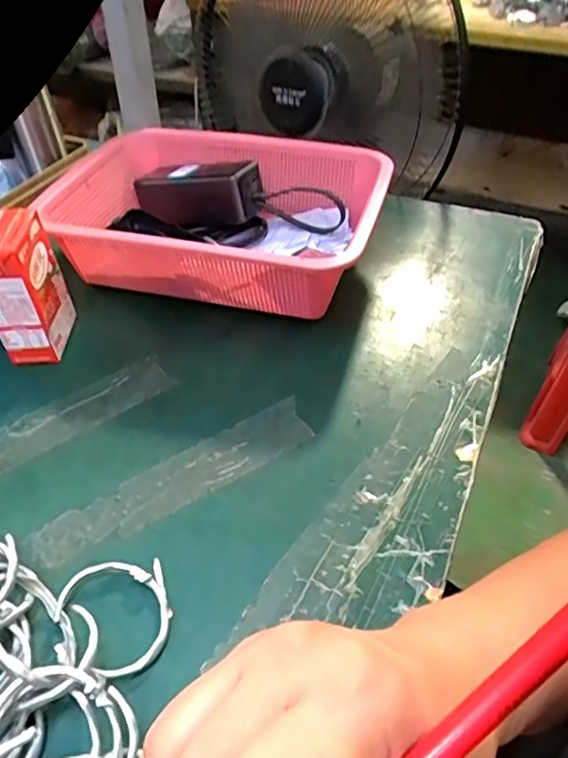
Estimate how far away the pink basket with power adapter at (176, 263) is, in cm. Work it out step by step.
Edge pixels: (38, 197), (364, 250)
Real size ~ 31.8 cm
Apparent size = sqrt((364 - 38)**2 + (250 - 197)**2) = 330 px
Focal length ~ 580 px
Distance from the camera = focal length * real size / apparent size = 580 * 31.8 / 330 = 55.9 cm
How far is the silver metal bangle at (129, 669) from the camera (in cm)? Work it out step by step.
Edge pixels: (113, 561), (113, 679)
Real size ~ 6.6 cm
Apparent size = 679 - 561 = 118 px
Distance from the camera = focal length * real size / apparent size = 580 * 6.6 / 118 = 32.4 cm
